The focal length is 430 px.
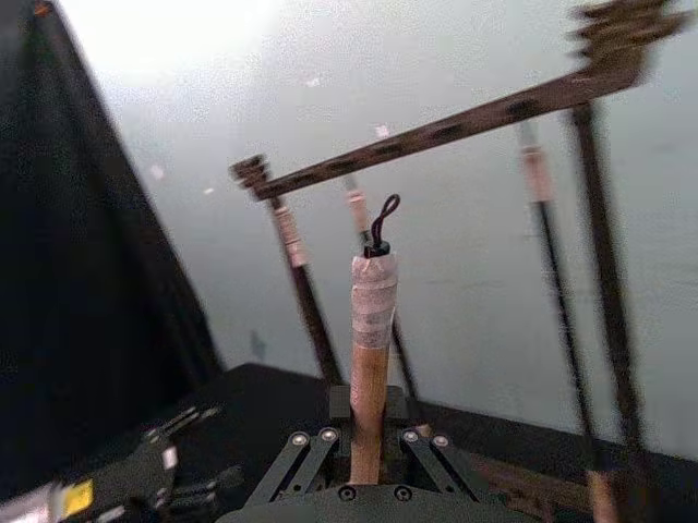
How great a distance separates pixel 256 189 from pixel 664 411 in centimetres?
41.1

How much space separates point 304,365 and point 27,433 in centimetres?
55.4

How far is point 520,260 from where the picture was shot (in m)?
0.420

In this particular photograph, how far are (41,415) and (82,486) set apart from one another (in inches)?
23.30

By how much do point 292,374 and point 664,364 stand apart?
22.97 inches

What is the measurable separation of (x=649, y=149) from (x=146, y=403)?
3.334 feet

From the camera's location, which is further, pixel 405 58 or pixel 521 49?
pixel 405 58

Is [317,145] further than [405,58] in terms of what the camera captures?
Yes

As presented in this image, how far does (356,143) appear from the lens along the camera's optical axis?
0.508 metres

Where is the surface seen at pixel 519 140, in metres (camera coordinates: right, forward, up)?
(0.153, 0.377, 0.108)

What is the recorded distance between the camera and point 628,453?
225 millimetres

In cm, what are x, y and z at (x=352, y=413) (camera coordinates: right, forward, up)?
(0.2, 14.4, -5.1)

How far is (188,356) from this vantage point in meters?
0.988

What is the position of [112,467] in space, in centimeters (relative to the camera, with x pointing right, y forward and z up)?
(-21.5, 39.1, -19.0)

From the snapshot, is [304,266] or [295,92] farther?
[295,92]

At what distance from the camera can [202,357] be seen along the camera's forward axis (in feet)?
3.304

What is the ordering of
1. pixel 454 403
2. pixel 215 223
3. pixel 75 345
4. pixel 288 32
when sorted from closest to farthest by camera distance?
pixel 288 32 < pixel 454 403 < pixel 215 223 < pixel 75 345

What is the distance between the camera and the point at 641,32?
0.163m

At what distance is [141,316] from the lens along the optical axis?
38.07 inches

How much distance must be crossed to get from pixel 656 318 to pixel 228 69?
59.8cm

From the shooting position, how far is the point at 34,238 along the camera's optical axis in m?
0.847

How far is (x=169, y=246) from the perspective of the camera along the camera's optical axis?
973 millimetres

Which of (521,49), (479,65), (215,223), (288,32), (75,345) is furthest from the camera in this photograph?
(75,345)
